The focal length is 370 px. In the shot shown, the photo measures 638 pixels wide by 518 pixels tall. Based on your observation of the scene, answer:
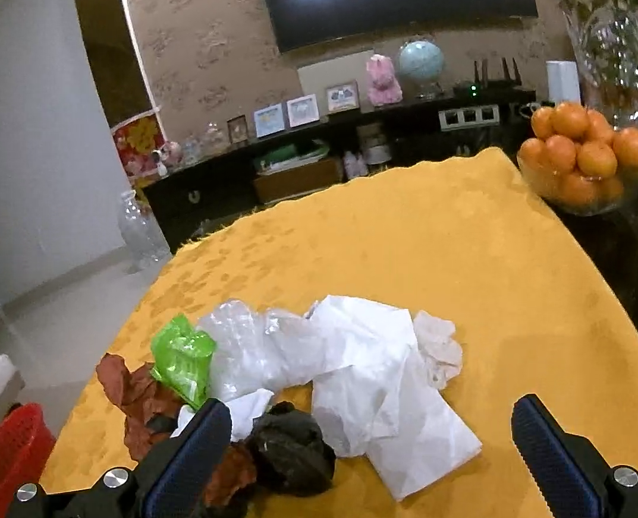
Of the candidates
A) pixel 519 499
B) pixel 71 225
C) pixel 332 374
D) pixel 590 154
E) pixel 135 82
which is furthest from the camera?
pixel 71 225

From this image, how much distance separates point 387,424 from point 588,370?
0.148 meters

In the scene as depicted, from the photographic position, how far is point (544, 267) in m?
0.304

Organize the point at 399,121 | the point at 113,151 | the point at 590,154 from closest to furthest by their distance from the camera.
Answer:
1. the point at 590,154
2. the point at 399,121
3. the point at 113,151

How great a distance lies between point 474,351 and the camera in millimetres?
250

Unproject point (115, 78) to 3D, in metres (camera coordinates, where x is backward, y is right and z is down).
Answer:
(-1.676, -1.185, -1.048)

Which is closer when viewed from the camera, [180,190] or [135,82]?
[180,190]

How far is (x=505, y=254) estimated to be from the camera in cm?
34.6

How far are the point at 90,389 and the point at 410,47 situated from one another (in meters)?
1.509

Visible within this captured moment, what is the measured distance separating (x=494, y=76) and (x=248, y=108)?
3.949ft

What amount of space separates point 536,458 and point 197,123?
2042 millimetres

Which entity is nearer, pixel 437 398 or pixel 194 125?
pixel 437 398

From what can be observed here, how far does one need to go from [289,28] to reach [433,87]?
2.275 ft

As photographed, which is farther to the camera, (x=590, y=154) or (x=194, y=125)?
(x=194, y=125)

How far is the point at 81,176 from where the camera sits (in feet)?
6.604

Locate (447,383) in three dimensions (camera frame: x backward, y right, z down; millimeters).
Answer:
(-233, 88, 86)

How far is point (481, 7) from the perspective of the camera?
1.281 m

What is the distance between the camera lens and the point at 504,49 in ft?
4.714

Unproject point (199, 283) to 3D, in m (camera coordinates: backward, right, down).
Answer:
(-0.509, -0.173, 0.031)

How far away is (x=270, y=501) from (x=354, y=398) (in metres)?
0.088

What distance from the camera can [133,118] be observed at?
1790 millimetres

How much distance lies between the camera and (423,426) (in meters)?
0.195

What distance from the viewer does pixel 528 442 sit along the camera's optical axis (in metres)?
0.083
